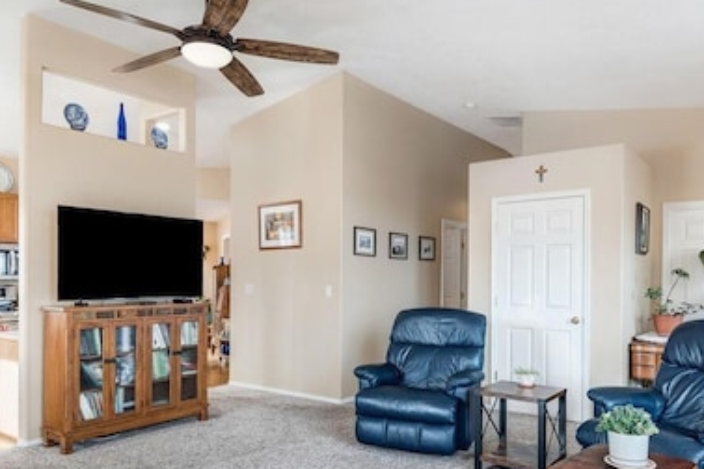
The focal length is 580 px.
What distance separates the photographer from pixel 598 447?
8.05 ft

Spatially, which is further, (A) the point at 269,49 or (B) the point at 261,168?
(B) the point at 261,168

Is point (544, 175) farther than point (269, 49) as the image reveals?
Yes

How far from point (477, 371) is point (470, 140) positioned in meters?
4.44

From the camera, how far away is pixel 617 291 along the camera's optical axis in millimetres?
4747

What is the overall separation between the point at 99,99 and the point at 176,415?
2786 millimetres

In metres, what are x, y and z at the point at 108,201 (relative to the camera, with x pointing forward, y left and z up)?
(4.81, 1.98, 0.25)

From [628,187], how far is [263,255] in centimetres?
368

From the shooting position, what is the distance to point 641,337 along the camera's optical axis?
4.83m

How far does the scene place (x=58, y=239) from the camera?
4.34 m

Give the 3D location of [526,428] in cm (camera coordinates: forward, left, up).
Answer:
(449, -141, -158)

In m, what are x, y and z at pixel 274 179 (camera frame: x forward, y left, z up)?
(6.34, 0.83, 0.57)

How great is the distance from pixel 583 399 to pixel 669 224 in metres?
2.03

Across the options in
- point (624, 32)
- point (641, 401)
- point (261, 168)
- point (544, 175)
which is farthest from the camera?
point (261, 168)

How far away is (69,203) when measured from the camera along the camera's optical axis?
457 centimetres

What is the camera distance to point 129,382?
14.5 feet

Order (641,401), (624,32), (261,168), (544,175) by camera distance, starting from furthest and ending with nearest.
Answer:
(261,168) > (544,175) > (624,32) > (641,401)

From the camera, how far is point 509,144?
803cm

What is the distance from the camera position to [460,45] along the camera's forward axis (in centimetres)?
472

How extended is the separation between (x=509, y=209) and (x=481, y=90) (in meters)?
1.24

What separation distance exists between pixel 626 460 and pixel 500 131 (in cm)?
574

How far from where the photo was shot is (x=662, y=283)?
563 cm
